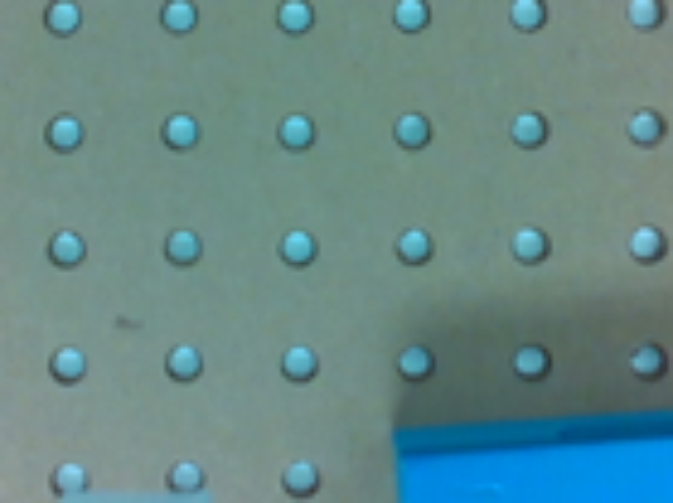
Q1. What's the depth of point column 205, row 461 in this frame? A rough figure will do.
A1. 330 mm.

Q2. how far apart point column 423, row 220 and point column 205, row 461
A rough figure will do.
A2. 72 mm.

Q3. Tell me how far into the scene point column 341, row 239 sits, measured from the camera. A rough figure will do.
A3. 326 mm.

Q4. Let me know the depth of point column 423, row 220. A rough figure will do.
A4. 326 mm.

Q5. What distance separates point column 60, row 162 from the camera? A rough figure will do.
A5. 323 mm.

Q6. Report the depth value at point column 389, row 307. A rough figure will do.
A6. 328 mm.

